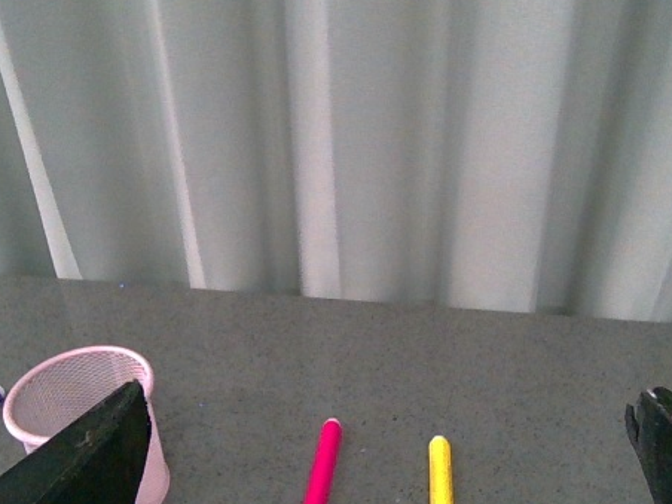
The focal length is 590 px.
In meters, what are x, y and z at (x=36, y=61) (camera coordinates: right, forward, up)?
(-0.289, 0.571, 0.184)

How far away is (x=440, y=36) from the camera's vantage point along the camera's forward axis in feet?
1.751

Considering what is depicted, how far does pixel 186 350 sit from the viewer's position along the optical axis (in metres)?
0.576

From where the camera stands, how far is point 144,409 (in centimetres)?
9.9

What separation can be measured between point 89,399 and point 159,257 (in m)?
0.309

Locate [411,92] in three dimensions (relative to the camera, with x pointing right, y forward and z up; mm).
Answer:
(70, 556, 148)

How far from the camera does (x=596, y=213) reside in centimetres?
60.0

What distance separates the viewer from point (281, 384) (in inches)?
20.80

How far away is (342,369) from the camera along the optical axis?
54.6 cm

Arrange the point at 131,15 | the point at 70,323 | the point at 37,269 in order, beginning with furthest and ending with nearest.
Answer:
the point at 37,269 → the point at 70,323 → the point at 131,15

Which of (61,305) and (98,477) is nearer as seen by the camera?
(98,477)

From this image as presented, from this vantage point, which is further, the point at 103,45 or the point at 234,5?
the point at 103,45

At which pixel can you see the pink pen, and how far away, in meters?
(315, 500), 0.401 meters

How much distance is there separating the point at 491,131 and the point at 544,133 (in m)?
0.047

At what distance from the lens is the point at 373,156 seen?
578 mm

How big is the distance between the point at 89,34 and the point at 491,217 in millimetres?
433

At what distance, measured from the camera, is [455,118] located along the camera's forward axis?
1.846 ft

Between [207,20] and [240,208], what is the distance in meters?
0.192

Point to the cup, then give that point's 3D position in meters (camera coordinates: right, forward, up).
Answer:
(153, 483), at (-0.126, 0.403, -0.161)
